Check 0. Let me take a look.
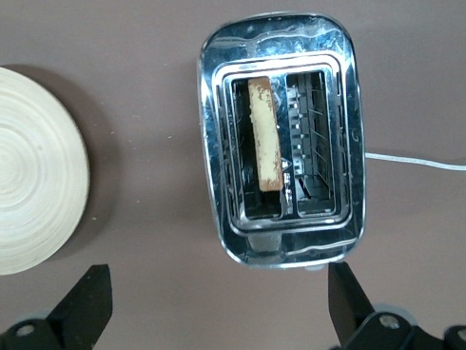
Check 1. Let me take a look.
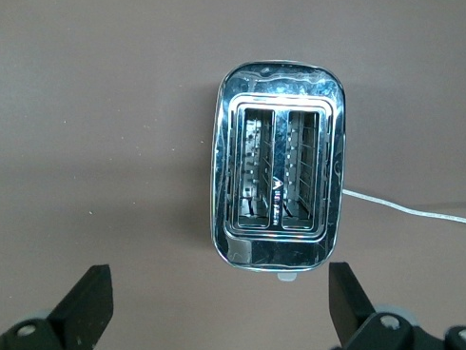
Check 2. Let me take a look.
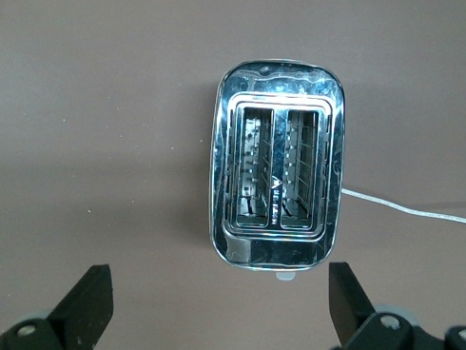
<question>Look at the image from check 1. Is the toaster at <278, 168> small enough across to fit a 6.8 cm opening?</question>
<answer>no</answer>
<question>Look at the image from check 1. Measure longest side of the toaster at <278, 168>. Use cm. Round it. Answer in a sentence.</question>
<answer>Tip to tip, the toaster at <278, 168> measures about 25 cm.</answer>
